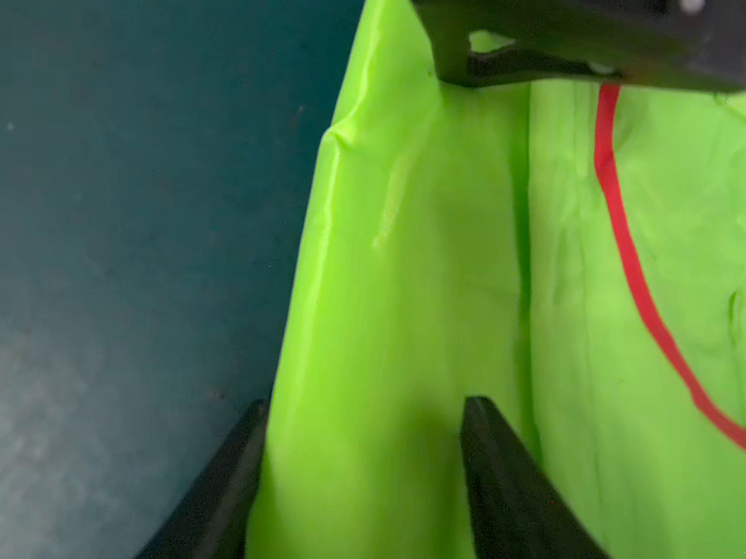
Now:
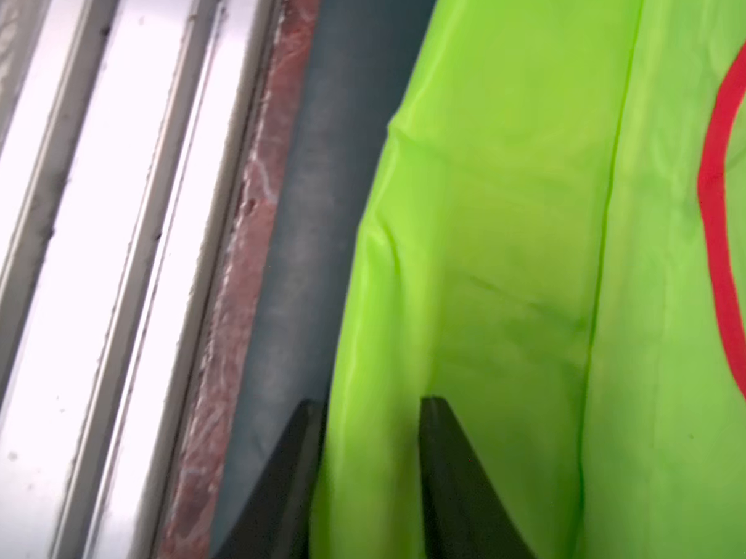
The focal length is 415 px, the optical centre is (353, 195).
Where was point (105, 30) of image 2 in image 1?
out of view
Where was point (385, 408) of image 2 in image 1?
moved
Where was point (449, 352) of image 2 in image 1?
moved
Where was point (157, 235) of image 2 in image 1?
out of view
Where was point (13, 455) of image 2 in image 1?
out of view
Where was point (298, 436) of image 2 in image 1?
on the gripper
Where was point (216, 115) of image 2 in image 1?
out of view
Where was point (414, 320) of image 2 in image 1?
moved
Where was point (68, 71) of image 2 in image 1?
out of view
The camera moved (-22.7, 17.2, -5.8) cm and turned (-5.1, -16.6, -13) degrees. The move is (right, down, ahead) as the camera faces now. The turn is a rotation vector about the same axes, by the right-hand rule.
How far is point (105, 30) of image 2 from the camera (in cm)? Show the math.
Match in image 1: out of view, so can't triangulate
Depth by eye ≈ 12.4 cm
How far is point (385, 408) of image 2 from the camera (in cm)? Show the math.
Match in image 1: it moved, so can't triangulate
Depth by eye ≈ 9.0 cm
